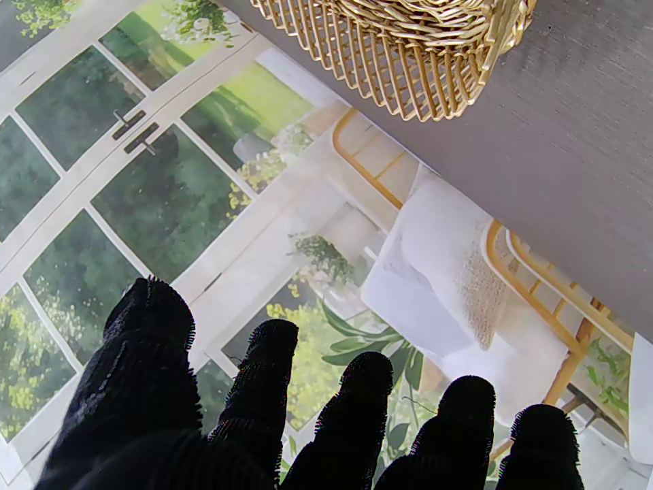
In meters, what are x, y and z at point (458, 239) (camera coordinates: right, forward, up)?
(0.187, 0.541, 0.007)

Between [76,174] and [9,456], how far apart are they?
1.590 feet

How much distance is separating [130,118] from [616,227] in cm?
71.6

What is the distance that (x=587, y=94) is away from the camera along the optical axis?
0.251 m

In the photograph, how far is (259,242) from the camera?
0.582 m

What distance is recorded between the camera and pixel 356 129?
1.966 ft

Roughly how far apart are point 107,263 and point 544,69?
63.8 cm

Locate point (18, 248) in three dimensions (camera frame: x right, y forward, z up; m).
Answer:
(-0.551, 0.638, -0.007)

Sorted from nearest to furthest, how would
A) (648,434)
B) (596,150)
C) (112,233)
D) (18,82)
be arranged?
(596,150) → (648,434) → (112,233) → (18,82)

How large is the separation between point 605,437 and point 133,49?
38.11 inches

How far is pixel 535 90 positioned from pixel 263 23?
0.492 metres

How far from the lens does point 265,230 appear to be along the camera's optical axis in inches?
22.99

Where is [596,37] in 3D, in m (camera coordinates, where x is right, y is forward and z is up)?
(0.151, 0.217, 0.115)

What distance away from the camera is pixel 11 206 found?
0.659m

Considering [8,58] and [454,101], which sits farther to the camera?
[8,58]

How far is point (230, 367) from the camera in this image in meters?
0.557

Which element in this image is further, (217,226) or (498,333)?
(217,226)

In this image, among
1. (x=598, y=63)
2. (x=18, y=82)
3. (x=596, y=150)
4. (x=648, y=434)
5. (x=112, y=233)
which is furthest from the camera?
(x=18, y=82)

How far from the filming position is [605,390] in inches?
19.03

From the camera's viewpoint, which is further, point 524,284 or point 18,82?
point 18,82

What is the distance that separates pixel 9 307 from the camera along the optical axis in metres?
0.618

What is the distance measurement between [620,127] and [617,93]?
0.093 feet

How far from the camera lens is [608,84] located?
234 mm
